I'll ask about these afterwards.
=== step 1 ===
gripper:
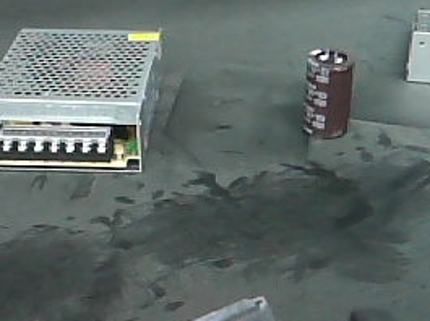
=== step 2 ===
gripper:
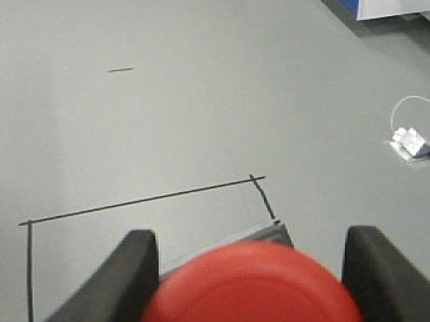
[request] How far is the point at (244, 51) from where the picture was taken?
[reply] Roughly 90.9 inches.
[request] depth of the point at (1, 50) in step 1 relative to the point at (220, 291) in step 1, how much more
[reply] Roughly 9.5 inches.
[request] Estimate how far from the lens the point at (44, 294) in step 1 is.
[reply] Roughly 15.5 inches.
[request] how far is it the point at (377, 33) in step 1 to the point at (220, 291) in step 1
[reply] Roughly 13.4 inches.
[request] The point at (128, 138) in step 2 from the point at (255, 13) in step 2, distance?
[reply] Roughly 39.1 inches.
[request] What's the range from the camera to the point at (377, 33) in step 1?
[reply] Roughly 25.9 inches.
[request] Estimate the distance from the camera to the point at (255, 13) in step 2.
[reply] Roughly 101.4 inches.
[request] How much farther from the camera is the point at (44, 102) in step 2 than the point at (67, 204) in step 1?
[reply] 62.9 inches.
